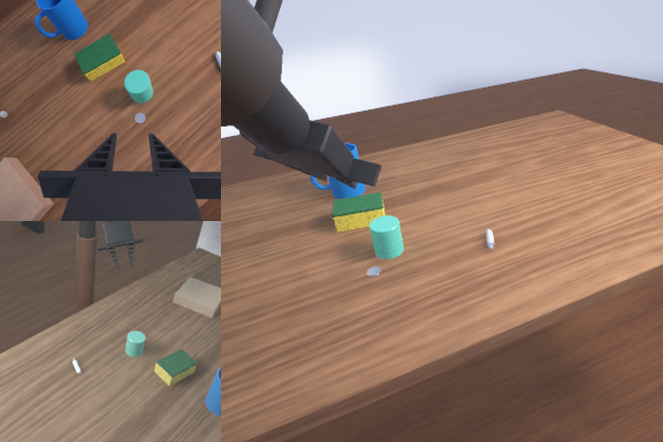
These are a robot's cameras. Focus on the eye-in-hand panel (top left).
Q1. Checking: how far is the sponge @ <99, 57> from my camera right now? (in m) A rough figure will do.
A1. 0.42 m.

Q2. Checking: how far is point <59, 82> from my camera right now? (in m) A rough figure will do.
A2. 0.49 m.

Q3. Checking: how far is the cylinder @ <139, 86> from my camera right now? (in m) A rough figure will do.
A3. 0.35 m.

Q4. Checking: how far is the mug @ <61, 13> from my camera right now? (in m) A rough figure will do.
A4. 0.44 m.

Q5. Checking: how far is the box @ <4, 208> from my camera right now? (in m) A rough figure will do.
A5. 0.40 m.

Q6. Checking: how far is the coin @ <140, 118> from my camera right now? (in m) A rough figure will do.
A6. 0.39 m.

